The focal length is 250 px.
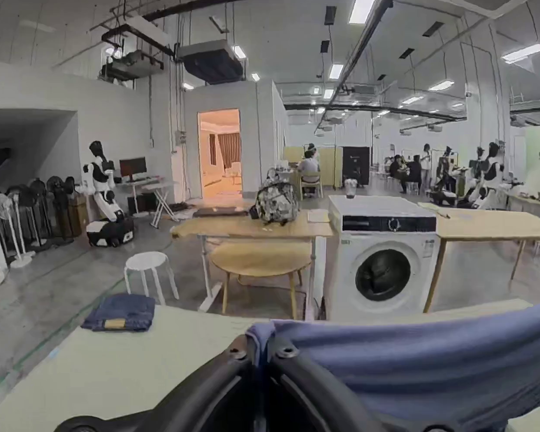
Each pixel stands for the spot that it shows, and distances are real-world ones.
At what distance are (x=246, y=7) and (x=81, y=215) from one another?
6.115 metres

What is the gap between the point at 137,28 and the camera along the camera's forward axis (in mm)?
2690

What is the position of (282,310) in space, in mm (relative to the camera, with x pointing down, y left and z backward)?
(705, -101, -1765)

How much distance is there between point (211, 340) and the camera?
732 millimetres

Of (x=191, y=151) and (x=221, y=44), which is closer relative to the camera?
(x=221, y=44)

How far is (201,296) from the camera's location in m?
1.936

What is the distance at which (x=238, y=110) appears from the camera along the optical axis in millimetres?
5786

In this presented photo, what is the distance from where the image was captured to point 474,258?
2.586 metres

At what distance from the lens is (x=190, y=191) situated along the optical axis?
6.320 metres

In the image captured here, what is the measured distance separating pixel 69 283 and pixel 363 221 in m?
2.858

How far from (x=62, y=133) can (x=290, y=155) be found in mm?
6038

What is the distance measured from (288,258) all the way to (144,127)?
536.0 centimetres

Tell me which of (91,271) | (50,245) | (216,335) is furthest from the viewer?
(50,245)

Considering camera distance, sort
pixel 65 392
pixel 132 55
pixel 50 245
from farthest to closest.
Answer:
pixel 132 55, pixel 50 245, pixel 65 392

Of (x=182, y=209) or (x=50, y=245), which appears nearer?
(x=50, y=245)

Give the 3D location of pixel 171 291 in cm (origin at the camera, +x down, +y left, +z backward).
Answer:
(65.7, 85.9, -198.7)

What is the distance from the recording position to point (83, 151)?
11.939 ft

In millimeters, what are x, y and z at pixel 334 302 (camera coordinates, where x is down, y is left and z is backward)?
(507, -388, -1384)

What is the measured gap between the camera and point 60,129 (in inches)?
136.28

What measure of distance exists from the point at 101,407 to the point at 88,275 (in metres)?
2.457

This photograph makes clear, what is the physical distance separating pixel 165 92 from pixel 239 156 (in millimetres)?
2500

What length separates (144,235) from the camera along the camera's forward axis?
365.6 centimetres
